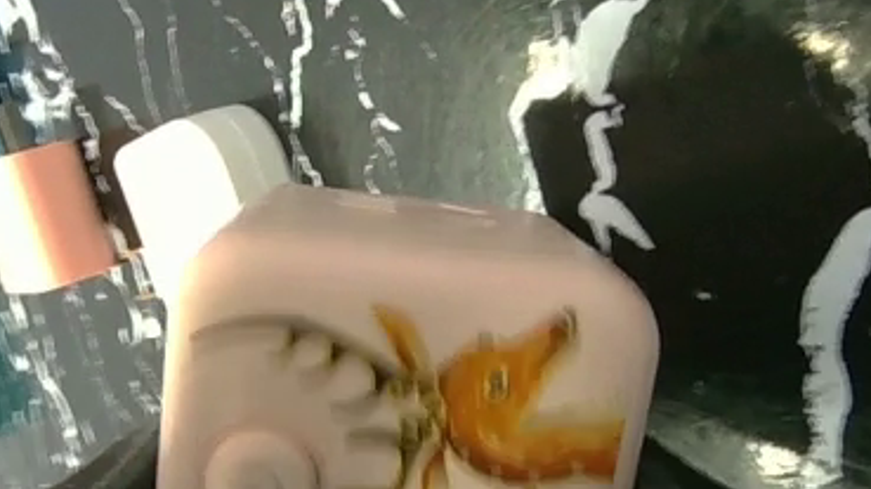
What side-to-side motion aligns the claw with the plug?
right: 0.2 centimetres
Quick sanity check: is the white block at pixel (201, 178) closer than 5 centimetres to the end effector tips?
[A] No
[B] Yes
[A] No
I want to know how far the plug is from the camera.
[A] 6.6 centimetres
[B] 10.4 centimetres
[B] 10.4 centimetres
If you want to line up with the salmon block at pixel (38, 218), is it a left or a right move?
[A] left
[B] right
[A] left
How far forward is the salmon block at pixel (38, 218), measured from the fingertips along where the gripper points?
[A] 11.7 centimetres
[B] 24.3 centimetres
[A] 11.7 centimetres
